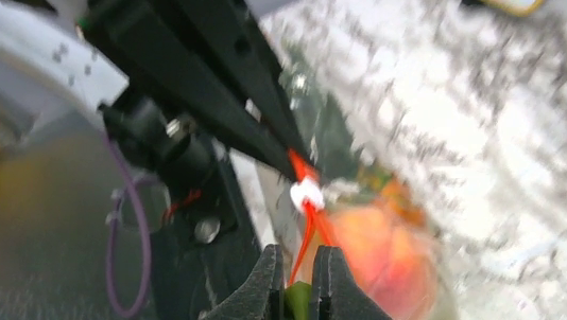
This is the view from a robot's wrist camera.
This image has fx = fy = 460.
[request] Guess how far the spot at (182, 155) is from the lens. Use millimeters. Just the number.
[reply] 518
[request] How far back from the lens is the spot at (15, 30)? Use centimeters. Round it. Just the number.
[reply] 46
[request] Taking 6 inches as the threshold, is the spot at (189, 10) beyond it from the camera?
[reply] Yes
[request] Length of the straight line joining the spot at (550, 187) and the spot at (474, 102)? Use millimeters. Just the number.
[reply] 133
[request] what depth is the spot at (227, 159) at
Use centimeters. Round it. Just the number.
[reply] 57
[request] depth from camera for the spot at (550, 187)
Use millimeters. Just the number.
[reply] 414
